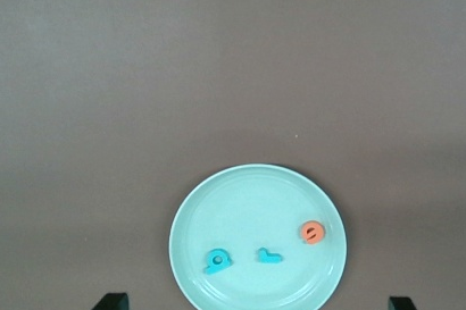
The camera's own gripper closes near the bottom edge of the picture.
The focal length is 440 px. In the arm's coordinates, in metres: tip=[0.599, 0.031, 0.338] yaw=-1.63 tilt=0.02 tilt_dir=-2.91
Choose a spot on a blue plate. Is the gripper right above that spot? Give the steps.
Blue plate: at (247, 269)
Going straight down, the gripper lands at: (277, 159)
Error right in the picture ~ -0.037 m
Error up in the picture ~ -0.130 m
Picture right, in the arm's axes = (cos(yaw), sin(yaw)) = (cos(-1.63), sin(-1.63)) = (-0.059, -0.998)
Picture up, in the arm's axes = (-sin(yaw), cos(yaw)) = (0.998, -0.059)
Move = error right * picture right + error up * picture up = -0.037 * (-0.059, -0.998) + (-0.130) * (0.998, -0.059) = (-0.128, 0.045) m
Goal = tip + move = (0.599, 0.031) + (-0.128, 0.045) = (0.471, 0.076) m
Distance to move = sqrt((-0.128)**2 + 0.045**2) = 0.136 m
Lined up (within 0.02 m)? 0.136 >= 0.02, so no
